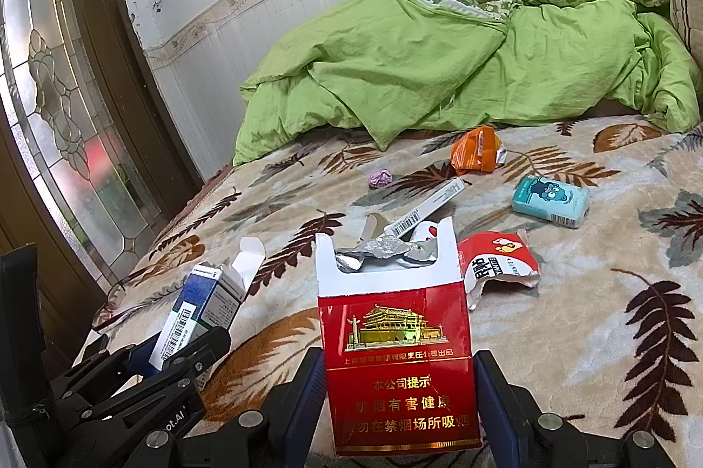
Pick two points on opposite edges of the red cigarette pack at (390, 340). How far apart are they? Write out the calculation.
Actual size ≈ 5.2 cm
Endpoints: (322, 348), (470, 332)
Size in pixels = √((470 − 322)² + (348 − 332)²) = 149 px
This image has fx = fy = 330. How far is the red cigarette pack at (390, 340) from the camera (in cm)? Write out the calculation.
Depth = focal length × actual size / size in pixels = 330 × 5.2 / 149 = 11.5 cm
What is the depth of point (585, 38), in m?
0.426
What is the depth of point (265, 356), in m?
0.262
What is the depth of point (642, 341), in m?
0.176
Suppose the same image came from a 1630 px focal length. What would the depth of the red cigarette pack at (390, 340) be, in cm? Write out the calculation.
Depth = focal length × actual size / size in pixels = 1630 × 5.2 / 149 = 56.9 cm
